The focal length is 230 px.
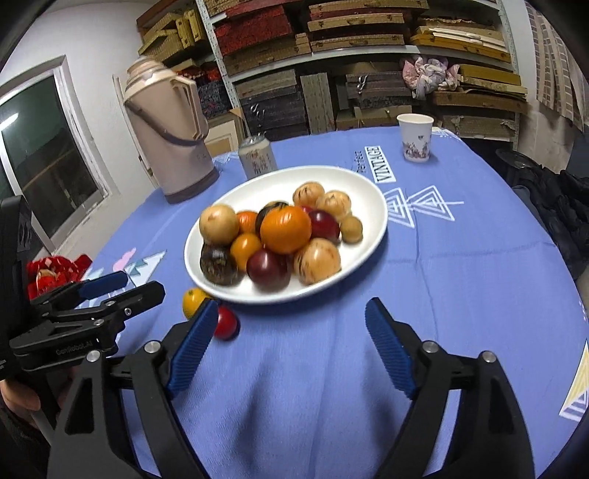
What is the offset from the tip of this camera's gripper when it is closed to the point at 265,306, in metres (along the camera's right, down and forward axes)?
(-0.026, 0.027, 0.090)

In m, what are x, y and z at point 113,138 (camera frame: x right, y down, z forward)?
(-1.163, -0.682, 1.017)

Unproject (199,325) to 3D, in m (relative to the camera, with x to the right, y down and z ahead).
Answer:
(-0.039, 0.035, 0.086)

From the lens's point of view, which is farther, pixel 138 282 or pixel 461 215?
pixel 138 282

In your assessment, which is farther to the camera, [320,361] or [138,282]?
[138,282]

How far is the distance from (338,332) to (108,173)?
157.8cm

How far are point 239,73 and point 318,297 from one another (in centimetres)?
142.0

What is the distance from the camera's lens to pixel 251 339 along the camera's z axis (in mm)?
195

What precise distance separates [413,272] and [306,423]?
168mm

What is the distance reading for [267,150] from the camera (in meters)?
0.394

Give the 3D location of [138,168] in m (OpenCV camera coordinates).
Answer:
(-1.061, -0.516, 1.258)

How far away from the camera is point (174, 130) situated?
0.404 meters

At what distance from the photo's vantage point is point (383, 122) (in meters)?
1.100

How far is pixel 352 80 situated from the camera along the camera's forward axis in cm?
100.4

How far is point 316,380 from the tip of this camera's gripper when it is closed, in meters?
0.078

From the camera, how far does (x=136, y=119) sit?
14.19 inches

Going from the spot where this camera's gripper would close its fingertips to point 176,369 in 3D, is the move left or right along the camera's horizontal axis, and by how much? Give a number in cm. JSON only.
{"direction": "left", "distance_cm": 4.0}

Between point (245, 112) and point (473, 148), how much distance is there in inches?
57.16

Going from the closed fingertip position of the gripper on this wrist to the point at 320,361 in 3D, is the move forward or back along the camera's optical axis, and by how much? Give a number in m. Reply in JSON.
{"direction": "forward", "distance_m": 0.035}

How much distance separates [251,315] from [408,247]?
0.182 m

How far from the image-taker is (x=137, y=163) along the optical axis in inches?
48.83

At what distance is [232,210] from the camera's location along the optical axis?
234 mm

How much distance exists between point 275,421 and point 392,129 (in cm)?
65.9

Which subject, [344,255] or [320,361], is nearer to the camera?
[320,361]

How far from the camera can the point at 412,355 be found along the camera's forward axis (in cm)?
6.3

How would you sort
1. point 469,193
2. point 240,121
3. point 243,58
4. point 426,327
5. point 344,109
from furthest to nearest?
point 344,109 → point 240,121 → point 243,58 → point 469,193 → point 426,327

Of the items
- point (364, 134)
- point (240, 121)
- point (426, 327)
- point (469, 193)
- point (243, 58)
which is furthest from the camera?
point (240, 121)
